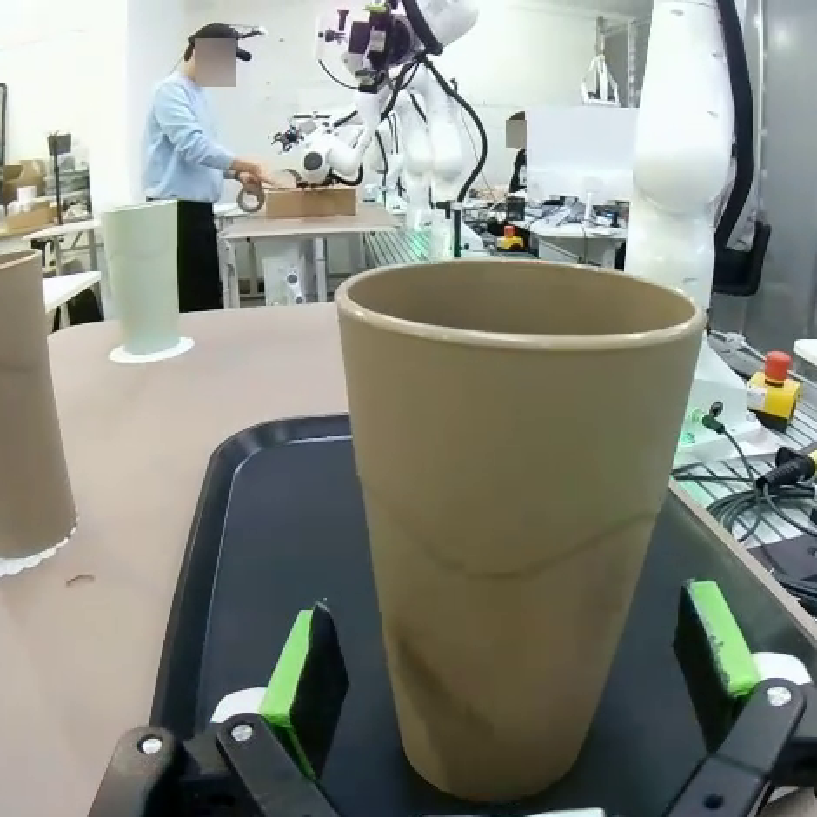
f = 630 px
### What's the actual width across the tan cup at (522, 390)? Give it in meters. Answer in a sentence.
That'd be about 0.070 m.

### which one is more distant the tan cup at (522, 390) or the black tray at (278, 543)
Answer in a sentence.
The black tray is farther.

